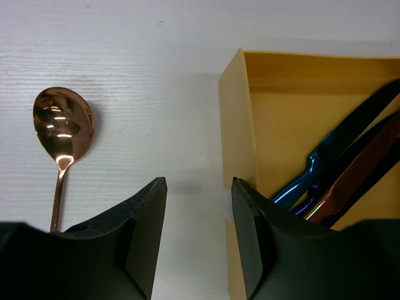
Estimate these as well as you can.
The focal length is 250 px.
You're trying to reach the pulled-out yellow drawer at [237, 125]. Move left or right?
Right
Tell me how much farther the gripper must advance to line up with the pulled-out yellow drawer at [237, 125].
3.8 cm
